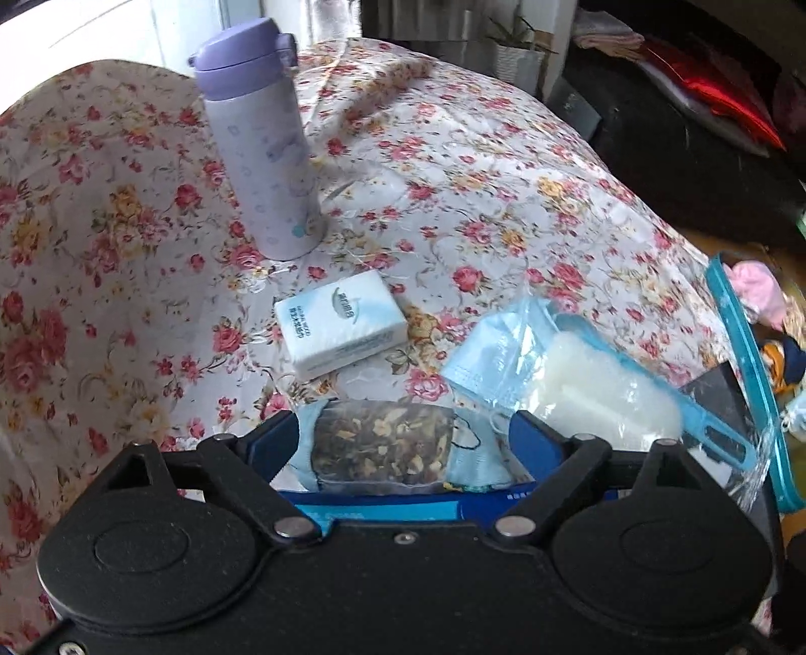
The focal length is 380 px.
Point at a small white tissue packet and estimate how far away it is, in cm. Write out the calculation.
Position in the image: (340, 322)
Endpoints: (286, 344), (395, 300)
Apparent size = √((395 - 286)² + (344 - 300)²) = 118 px
Actual size ≈ 7.0 cm
Depth = focal length · actual size / apparent size = 380 · 7.0 / 118 = 22.5 cm
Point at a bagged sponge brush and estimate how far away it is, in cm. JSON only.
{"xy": [605, 398], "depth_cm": 15.7}
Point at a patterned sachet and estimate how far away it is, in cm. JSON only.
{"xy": [383, 448], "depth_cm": 15.8}
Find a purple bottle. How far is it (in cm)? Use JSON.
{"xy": [257, 146], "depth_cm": 20.2}
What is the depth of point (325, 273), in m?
0.276
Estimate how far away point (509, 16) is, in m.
0.722
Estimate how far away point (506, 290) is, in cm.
26.7
